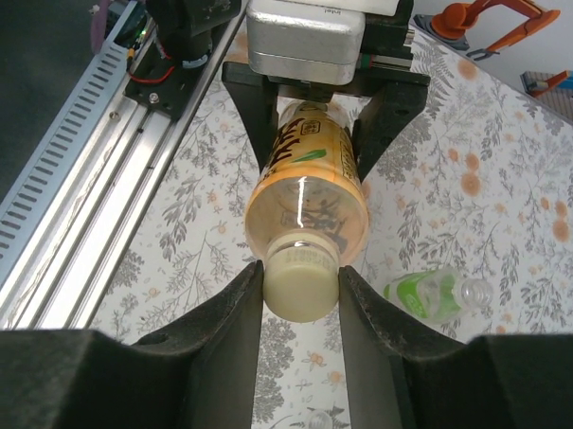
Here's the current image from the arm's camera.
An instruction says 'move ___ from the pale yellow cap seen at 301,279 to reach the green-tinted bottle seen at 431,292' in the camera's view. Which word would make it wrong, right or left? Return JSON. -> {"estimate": "left"}
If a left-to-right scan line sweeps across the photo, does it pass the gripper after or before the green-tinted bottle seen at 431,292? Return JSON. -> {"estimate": "before"}
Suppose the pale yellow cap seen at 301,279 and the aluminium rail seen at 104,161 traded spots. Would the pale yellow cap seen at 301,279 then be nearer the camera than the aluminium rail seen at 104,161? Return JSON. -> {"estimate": "no"}
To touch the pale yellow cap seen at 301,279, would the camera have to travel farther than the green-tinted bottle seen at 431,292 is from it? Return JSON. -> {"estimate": "no"}
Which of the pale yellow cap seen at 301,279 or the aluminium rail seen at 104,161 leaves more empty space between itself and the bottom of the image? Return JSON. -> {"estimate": "the aluminium rail"}
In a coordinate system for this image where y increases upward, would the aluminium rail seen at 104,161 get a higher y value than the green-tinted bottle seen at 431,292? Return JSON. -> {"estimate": "yes"}
